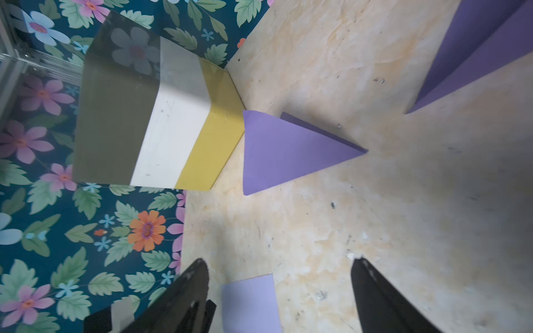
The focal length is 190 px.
Side offset from my fingertips to the purple paper @ (287, 150) (centimeters)? Answer in a sentence. -> It comes to 1.3 centimeters right.
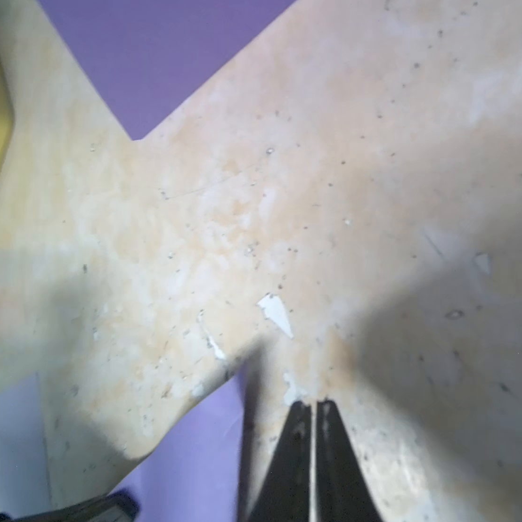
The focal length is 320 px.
Side offset from my fingertips to the purple paper @ (155, 24) (centimeters)? Answer in a sentence. -> It comes to 5.7 centimeters left.
